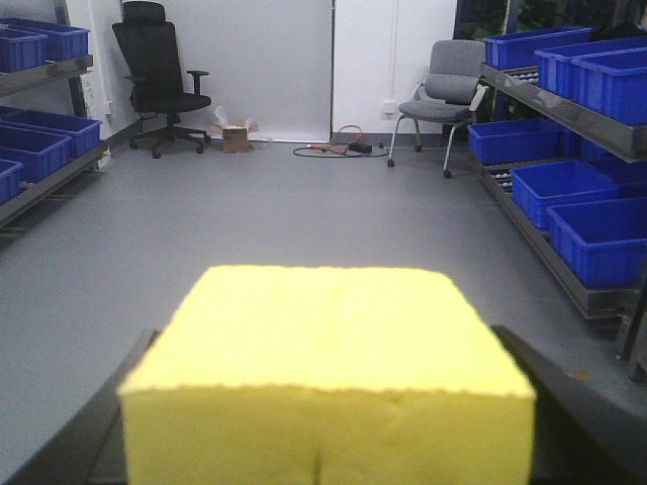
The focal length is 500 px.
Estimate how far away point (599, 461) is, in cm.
7.1
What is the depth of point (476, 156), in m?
3.13
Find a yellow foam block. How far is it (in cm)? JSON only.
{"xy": [324, 365], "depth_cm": 7.3}
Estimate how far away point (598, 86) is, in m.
1.63
